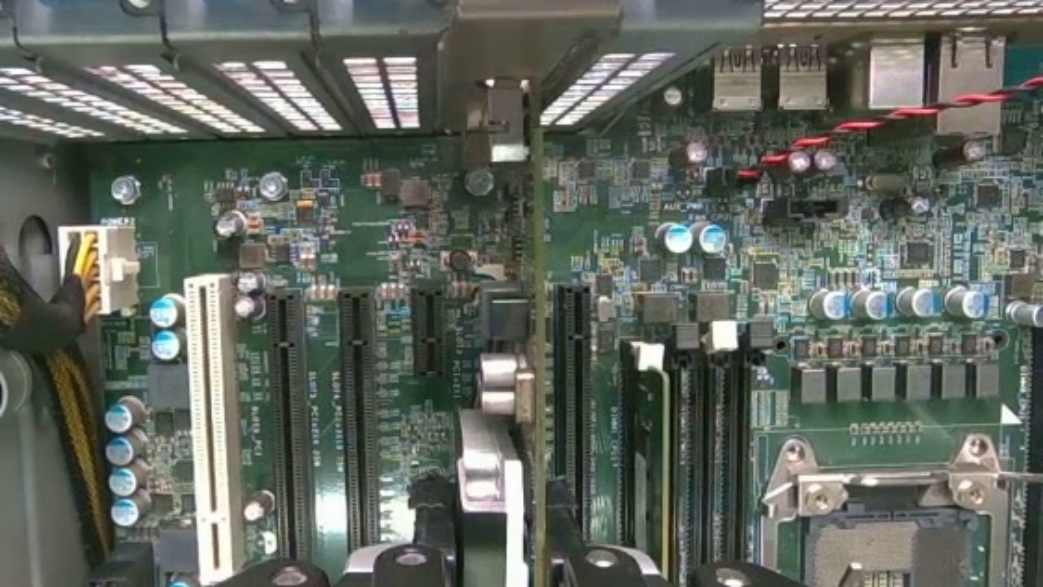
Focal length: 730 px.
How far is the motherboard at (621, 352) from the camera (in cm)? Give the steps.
Physical span ≈ 26.6 cm
Edges: (136, 313), (1029, 386)
Span in pixels = √((1029 - 136)² + (386 - 313)²) = 896 px
Depth = focal length × physical span / span in pixels = 730 × 26.6 / 896 = 21.7 cm
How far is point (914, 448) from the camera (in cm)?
21.7
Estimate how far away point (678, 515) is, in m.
0.215
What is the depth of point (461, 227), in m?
0.210
